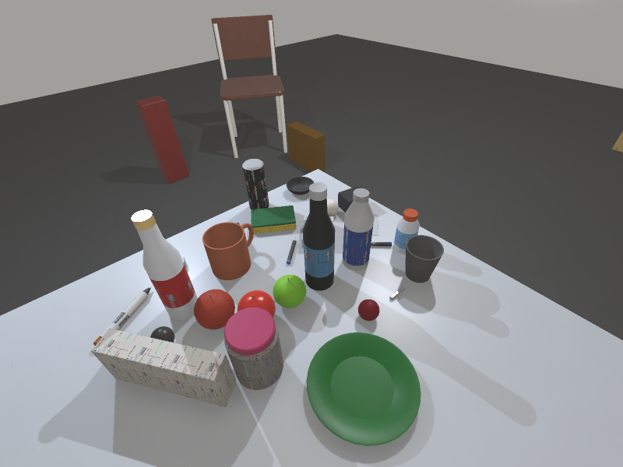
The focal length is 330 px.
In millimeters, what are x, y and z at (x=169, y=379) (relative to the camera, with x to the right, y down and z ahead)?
(-210, 216, 489)

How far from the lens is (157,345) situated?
495 mm

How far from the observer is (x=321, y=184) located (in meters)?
0.554

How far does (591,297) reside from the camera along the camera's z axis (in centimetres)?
145.7

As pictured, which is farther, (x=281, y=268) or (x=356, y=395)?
(x=281, y=268)

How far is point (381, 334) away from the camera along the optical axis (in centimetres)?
59.8

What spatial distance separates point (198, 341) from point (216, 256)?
162 millimetres

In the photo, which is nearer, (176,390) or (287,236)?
(176,390)

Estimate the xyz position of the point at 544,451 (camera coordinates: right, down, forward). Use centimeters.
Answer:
(32.1, 30.0, 45.5)

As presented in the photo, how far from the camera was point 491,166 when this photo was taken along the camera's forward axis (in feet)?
7.636

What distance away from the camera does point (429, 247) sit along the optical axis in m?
0.685

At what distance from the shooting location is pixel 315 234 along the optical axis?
22.97 inches

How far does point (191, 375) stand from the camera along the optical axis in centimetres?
45.8

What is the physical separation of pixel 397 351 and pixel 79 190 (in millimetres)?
2449

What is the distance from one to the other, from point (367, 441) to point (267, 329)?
0.205 m

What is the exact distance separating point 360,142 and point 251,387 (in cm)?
241.4

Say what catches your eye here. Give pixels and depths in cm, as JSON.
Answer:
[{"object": "bottle", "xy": [357, 231], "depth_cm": 64.3}, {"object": "mug", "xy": [230, 257], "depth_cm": 66.4}, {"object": "jar", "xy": [254, 348], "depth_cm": 45.3}, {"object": "bowl", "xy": [299, 185], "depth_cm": 96.9}]

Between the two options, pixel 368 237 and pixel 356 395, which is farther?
pixel 368 237
